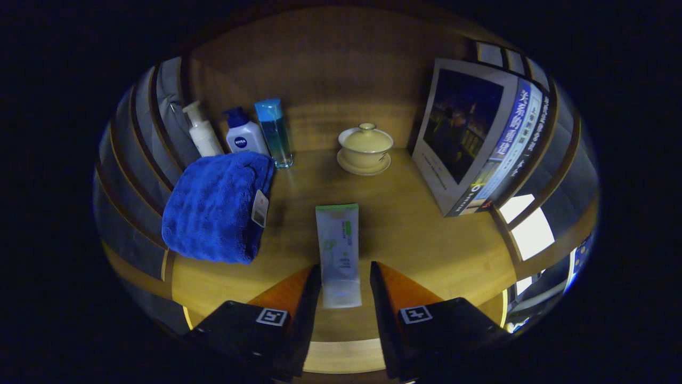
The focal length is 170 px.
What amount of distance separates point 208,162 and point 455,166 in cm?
43.3

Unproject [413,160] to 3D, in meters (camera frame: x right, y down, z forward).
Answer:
(0.153, -0.099, 0.364)

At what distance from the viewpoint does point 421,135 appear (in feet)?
0.927

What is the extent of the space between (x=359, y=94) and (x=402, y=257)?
0.315 meters

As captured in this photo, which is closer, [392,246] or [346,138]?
[392,246]

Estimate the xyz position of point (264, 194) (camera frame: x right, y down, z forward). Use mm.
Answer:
(-128, -8, 254)

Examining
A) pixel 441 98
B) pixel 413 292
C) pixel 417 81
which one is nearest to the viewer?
pixel 413 292

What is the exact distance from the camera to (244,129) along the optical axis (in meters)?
0.247

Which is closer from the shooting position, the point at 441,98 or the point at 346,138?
the point at 441,98

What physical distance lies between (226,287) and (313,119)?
362mm

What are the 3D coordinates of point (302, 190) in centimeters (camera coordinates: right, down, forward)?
(-7.7, -1.7, 30.7)

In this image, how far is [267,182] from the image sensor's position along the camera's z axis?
0.268 metres

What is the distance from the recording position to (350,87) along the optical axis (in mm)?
248

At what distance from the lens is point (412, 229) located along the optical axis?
0.820 feet

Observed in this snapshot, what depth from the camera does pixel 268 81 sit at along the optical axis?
0.216 metres

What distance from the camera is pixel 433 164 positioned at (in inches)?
10.20

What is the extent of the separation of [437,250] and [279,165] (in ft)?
1.110

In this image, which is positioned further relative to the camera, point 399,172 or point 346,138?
point 399,172

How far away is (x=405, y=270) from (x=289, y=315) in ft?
0.598

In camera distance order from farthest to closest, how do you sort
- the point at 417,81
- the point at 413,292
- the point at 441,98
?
the point at 417,81 → the point at 441,98 → the point at 413,292

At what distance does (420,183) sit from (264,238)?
0.299m

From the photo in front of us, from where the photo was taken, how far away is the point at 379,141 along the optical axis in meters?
0.281

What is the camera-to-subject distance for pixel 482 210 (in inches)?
9.54
